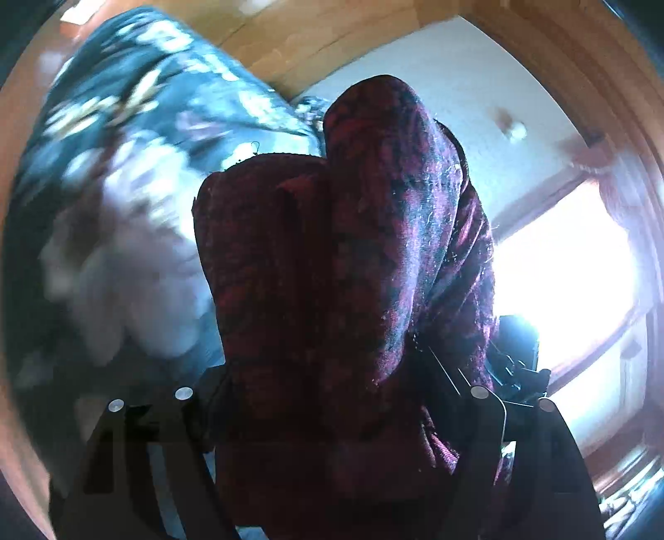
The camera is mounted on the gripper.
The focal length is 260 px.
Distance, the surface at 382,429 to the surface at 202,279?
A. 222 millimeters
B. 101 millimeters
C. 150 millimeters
A. 222 millimeters

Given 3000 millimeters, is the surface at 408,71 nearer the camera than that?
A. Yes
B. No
A. Yes

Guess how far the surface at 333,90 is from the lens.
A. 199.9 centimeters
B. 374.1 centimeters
A. 199.9 centimeters

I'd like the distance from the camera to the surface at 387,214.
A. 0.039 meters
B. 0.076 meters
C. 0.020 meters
B. 0.076 meters

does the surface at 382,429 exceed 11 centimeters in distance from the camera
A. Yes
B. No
B. No

